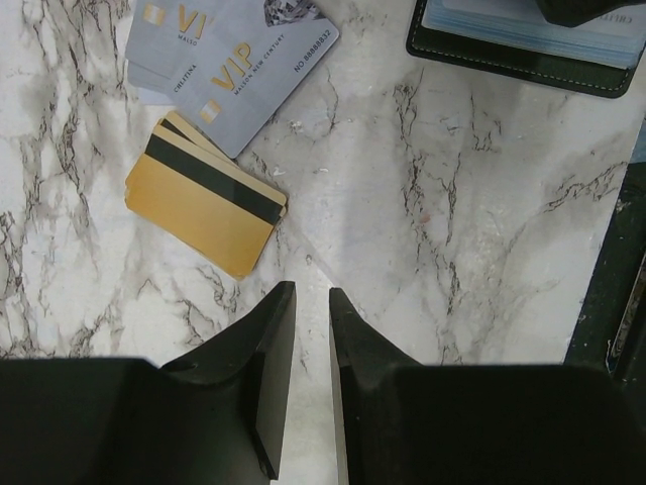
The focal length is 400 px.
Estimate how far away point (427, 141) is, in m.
0.203
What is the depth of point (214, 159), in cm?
21.9
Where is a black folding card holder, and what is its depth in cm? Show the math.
Location: (557, 71)
Edges: (411, 24), (623, 94)
Span in the image = √((623 - 411)² + (94 - 24)²) = 223 px
Actual span ≈ 10.4 cm
Distance from the camera = focal length × actual span / span in the image = 400 × 10.4 / 223 = 18.7 cm
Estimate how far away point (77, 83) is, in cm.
22.7
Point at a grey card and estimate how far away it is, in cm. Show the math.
Location: (263, 44)
Edges: (210, 28), (288, 94)
Span in the image = √((288 - 210)² + (94 - 28)²) = 102 px
Actual span ≈ 5.3 cm
Distance from the camera = focal length × actual span / span in the image = 400 × 5.3 / 102 = 20.8 cm
